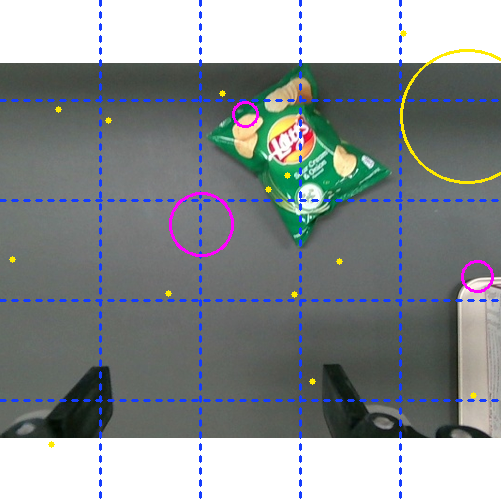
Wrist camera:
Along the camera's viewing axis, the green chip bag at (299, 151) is 47.4 centimeters out.
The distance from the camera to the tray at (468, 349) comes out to 56.5 centimeters.
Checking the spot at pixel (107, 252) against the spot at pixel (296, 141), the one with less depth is the spot at pixel (296, 141).
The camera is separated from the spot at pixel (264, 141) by 48.1 centimeters.
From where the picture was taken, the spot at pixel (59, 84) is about 55.2 centimeters away.
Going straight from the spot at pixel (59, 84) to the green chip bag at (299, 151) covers 39.0 centimeters.
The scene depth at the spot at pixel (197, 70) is 54.9 centimeters.
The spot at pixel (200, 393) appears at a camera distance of 57.5 centimeters.
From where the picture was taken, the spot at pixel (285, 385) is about 57.2 centimeters away.
